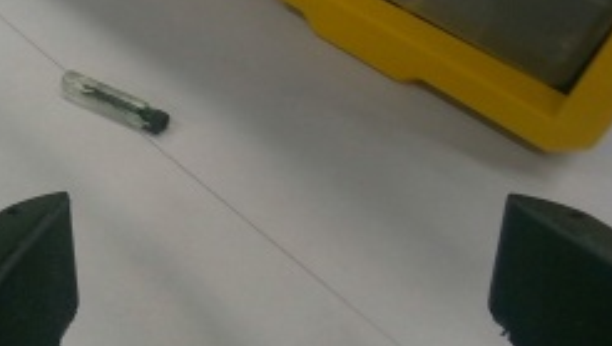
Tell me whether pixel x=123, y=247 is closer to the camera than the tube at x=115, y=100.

Yes.

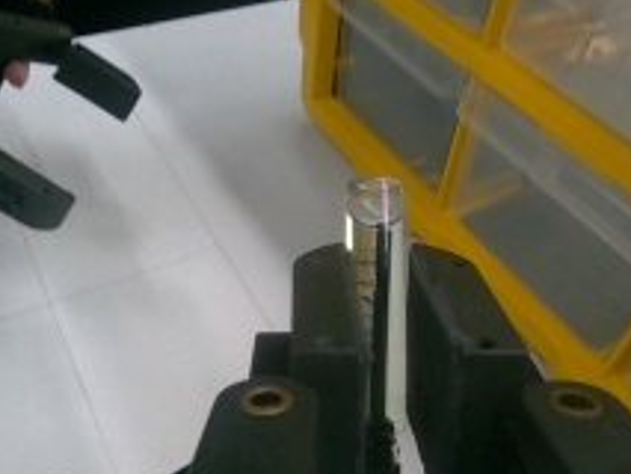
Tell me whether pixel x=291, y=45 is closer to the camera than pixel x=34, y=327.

No.

